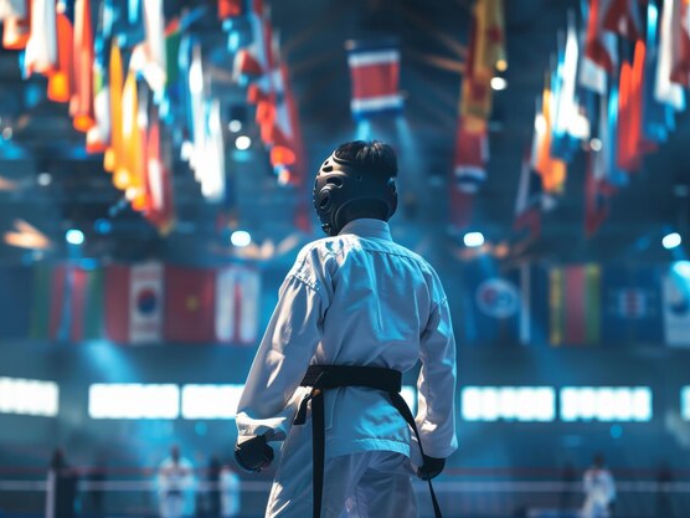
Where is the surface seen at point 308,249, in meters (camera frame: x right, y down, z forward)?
(-0.12, -0.03, 3.90)

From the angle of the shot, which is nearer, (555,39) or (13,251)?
(555,39)

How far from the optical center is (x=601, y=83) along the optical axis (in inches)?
530

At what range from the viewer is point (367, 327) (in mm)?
3840

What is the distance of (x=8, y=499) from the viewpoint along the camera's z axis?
25.3 meters

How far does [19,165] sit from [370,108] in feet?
39.5

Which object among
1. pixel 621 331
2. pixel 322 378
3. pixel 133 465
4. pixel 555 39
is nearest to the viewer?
pixel 322 378

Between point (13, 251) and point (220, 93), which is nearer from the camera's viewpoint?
point (220, 93)

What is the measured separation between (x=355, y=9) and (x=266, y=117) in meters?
4.11

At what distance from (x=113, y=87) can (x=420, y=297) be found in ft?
34.1

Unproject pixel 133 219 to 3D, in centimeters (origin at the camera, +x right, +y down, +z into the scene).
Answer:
(-492, -92, 2660)

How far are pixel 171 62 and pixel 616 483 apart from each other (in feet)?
52.0

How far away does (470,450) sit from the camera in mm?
28363

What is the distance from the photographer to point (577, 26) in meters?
18.0

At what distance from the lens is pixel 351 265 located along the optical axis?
12.8 ft

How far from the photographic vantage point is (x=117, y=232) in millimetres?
27994

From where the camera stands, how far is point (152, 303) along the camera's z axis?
23.5m

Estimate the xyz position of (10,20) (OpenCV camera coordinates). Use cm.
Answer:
(-293, -209, 1004)

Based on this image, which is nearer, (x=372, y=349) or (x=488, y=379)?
(x=372, y=349)

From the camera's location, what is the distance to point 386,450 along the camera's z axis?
3.79 metres

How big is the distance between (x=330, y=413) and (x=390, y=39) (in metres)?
12.0

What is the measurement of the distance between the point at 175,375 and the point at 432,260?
22.9 feet

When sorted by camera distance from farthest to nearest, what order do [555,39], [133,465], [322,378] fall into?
[133,465] → [555,39] → [322,378]
